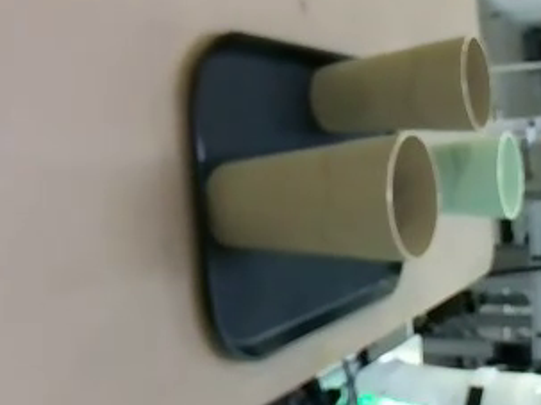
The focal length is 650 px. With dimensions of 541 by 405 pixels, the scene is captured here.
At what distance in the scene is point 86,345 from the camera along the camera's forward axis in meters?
0.40

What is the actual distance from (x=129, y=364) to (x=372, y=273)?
351 mm

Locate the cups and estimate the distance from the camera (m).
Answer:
[324,195], 0.421 m

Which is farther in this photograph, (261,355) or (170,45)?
(261,355)

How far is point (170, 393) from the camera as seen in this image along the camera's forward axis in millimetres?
453

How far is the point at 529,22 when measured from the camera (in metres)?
4.58

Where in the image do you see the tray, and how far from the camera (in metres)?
[254,104], 0.544 metres

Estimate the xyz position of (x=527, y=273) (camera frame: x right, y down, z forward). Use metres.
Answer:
(0.926, 0.258, 2.227)

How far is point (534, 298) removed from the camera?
221.5cm

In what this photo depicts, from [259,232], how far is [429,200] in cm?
12.3

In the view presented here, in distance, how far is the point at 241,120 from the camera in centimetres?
52.8

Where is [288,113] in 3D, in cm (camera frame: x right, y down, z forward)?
(1.5, -8.1, 58.7)

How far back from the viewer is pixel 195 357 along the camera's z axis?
476 mm

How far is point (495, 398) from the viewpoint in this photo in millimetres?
906

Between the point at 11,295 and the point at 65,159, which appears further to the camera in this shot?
the point at 65,159

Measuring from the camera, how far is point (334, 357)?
636 mm

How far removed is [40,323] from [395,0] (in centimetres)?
61.0

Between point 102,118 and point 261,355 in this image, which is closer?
point 102,118

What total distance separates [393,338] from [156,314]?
0.67 metres
